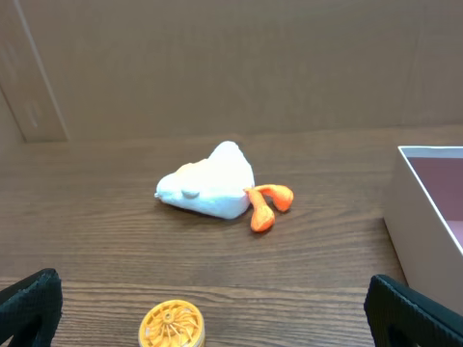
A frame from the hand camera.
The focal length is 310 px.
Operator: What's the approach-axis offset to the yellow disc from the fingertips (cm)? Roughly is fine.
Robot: 10 cm
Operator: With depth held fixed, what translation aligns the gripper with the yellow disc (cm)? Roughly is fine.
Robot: left 3 cm and down 14 cm
